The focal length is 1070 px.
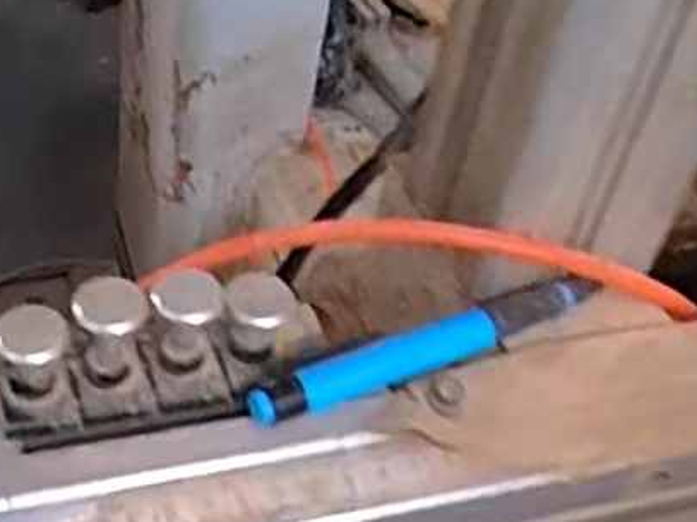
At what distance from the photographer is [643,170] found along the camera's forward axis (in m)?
0.33

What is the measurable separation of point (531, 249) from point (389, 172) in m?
0.09

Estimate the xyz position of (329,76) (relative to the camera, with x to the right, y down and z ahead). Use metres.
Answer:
(-0.018, -0.175, 1.006)

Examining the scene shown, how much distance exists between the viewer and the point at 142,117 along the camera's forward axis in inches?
39.23

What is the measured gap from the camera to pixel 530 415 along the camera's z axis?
0.32 m

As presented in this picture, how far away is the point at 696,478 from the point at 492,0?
16.4 centimetres

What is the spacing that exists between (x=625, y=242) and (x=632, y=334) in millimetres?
29

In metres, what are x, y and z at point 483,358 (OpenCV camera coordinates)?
(0.040, 0.029, 0.328)

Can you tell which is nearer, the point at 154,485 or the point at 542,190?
the point at 154,485

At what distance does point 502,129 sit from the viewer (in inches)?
12.62

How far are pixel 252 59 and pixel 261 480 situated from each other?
2.148 feet

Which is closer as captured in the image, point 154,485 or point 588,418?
point 154,485

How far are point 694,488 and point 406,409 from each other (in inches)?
4.30

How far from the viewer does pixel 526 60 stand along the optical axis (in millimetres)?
299

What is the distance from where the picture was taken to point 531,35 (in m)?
0.29

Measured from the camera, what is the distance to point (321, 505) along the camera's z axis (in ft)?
0.97

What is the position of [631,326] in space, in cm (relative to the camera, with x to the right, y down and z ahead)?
(8.8, 2.0, 35.0)

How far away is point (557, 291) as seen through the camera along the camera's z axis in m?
0.35

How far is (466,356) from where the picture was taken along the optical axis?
1.071 feet

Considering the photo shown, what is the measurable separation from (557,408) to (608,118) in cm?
8.5
